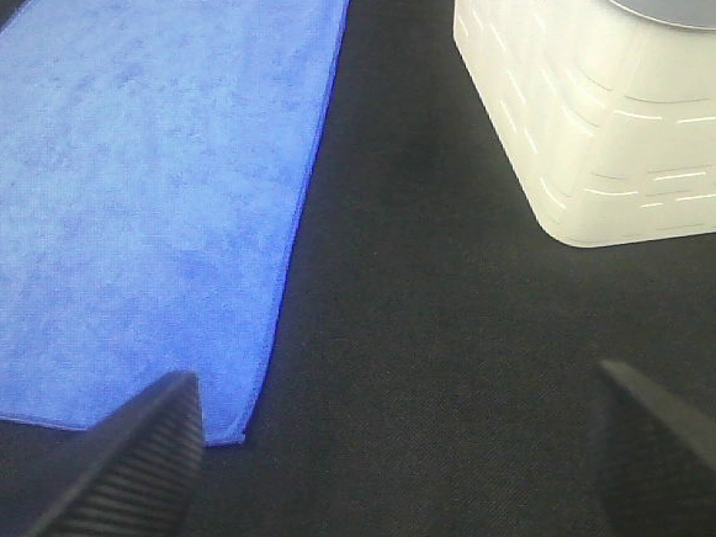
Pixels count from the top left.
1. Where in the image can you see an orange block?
not in this picture
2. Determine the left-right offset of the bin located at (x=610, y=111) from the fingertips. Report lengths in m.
right: 0.124
